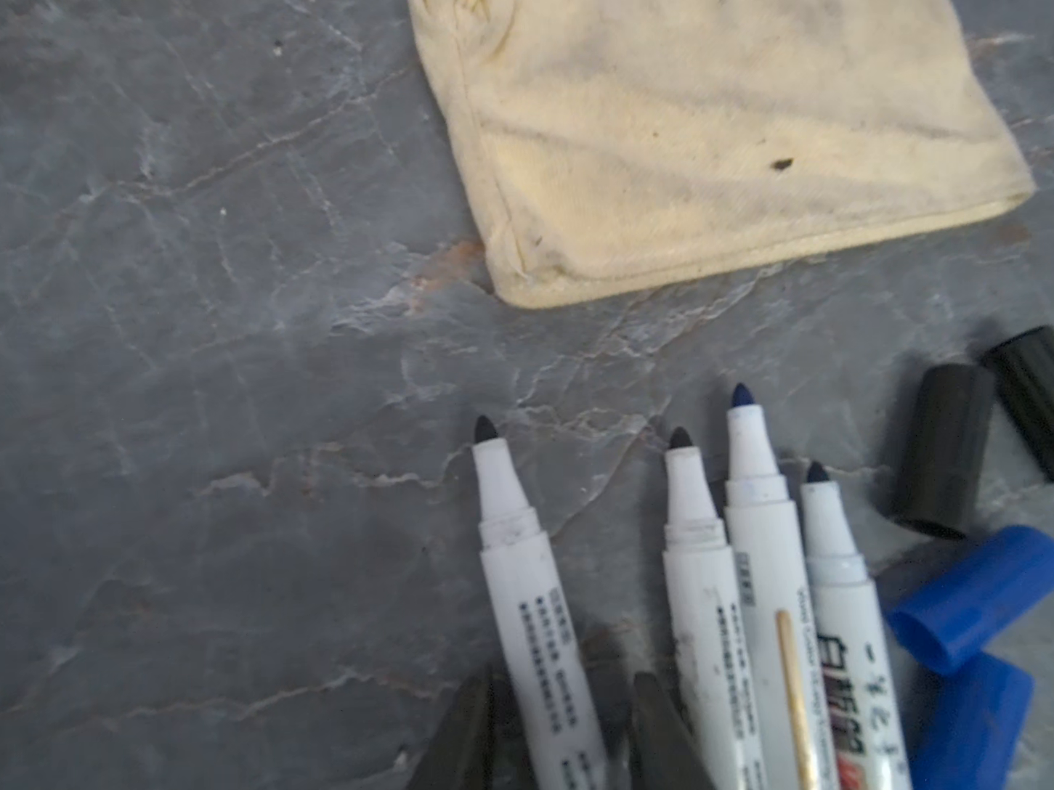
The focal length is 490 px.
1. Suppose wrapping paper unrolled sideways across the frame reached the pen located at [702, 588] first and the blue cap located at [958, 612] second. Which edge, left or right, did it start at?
left
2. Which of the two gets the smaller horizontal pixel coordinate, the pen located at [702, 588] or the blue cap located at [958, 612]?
the pen
